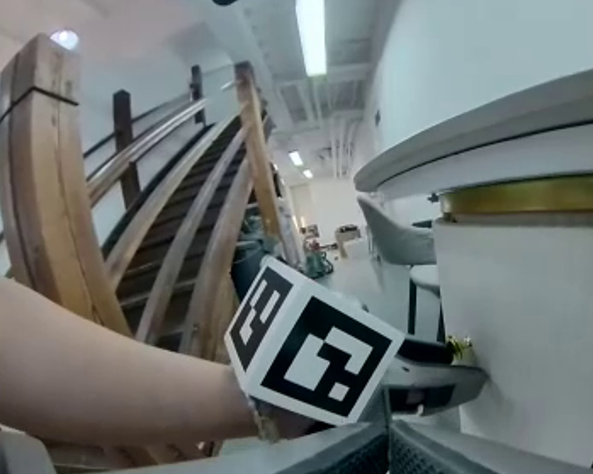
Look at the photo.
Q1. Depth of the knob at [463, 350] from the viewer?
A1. 19.0 cm

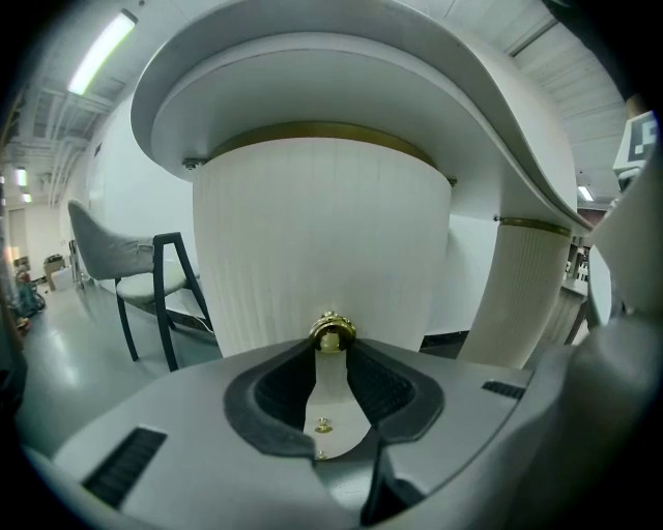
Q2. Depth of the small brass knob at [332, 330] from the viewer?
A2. 10.7 cm

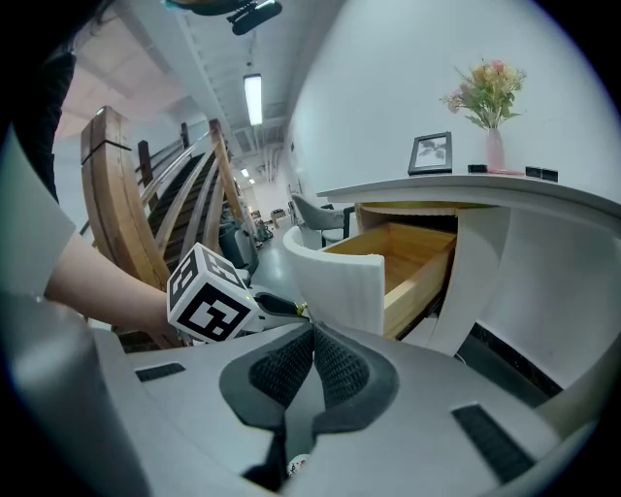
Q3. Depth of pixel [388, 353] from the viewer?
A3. 6.1 cm

